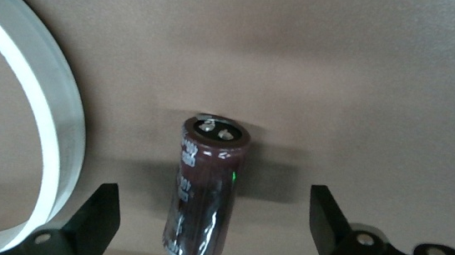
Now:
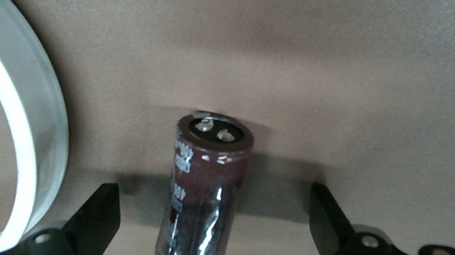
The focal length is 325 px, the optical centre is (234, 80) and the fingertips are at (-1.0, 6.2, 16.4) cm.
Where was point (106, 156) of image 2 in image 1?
[118, 154]
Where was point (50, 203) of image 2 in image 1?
[68, 196]
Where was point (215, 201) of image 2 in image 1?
[217, 192]
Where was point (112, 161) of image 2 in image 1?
[124, 158]
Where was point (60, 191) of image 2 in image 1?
[77, 185]
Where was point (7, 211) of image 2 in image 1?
[32, 201]
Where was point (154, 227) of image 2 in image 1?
[161, 217]
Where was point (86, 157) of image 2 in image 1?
[101, 155]
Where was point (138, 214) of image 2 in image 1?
[149, 203]
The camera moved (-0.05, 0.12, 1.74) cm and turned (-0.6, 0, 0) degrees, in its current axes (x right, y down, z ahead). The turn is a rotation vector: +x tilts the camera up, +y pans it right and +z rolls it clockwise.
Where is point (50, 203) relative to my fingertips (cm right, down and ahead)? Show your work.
Same point in image 1: (68, 196)
Lens distortion: small
Without the rotation = (68, 196) rotated by (0.6, 0, 0) degrees = (69, 192)
Shift in x = 69 - 50 = 19 px
Pixels from centre = 69 - 234 = -165 px
Depth = (focal length · move right - pixels from centre · move ahead) / shift = (325 · (-0.05) - (-165) · 1.74) / 19 = (-16.25 - (-287.1)) / 19 = 270.85 / 19 = 14.3 cm
Right of the camera = (x - centre x) · depth / focal length = (50 - 234) · 14.3 / 325 = -8.1 cm
Down from the camera = (y - centre y) · depth / focal length = (203 - 80) · 14.3 / 325 = 5.4 cm
From the fingertips = (right, down, depth) - fingertips = (-8.1, 5.4, 14.3) - (-1.0, 6.2, 16.4) = (-7.1, -0.8, -2.1) cm
Is that point where the fingertips would close? no
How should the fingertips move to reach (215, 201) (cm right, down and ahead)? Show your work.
Same point in image 1: (217, 192)
Lens distortion: small
Without the rotation = (217, 192) rotated by (0.6, 0, 0) degrees = (217, 188)
Shift in y = 188 - 201 = -13 px
Pixels from centre = 188 - 80 = 108 px
Depth = (focal length · move down - pixels from centre · move ahead) / shift = (325 · 0.12 - 108 · 1.74) / (-13) = (39 - 187.92) / (-13) = -148.92 / (-13) = 11.5 cm
Right of the camera = (x - centre x) · depth / focal length = (215 - 234) · 11.5 / 325 = -0.7 cm
Down from the camera = (y - centre y) · depth / focal length = (201 - 80) · 11.5 / 325 = 4.3 cm
From the fingertips = (right, down, depth) - fingertips = (-0.7, 4.3, 11.5) - (-1.0, 6.2, 16.4) = (0.3, -1.9, -4.9) cm
Is that point where the fingertips would close? no
